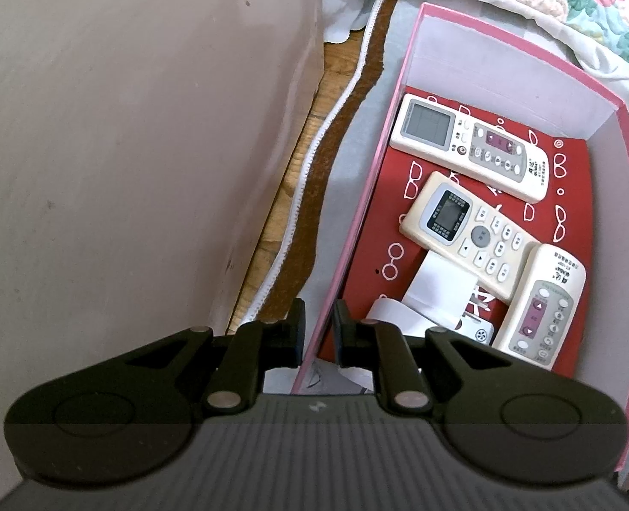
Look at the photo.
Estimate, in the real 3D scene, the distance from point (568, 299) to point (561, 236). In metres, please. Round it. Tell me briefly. The distance separating point (568, 299) and point (561, 236) is roughly 0.07 meters.
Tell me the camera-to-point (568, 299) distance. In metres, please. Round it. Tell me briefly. Point (568, 299) sits 0.17 meters from the camera.
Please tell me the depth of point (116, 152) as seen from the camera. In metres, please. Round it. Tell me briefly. Point (116, 152) is at a depth of 0.09 meters.
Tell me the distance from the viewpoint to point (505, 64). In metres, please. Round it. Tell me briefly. Seen from the camera, point (505, 64) lies at a depth of 0.21 meters.
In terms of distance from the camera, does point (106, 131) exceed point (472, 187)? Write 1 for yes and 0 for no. 0
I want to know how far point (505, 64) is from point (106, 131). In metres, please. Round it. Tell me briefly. Taking depth into account, point (505, 64) and point (106, 131) are 0.30 meters apart.
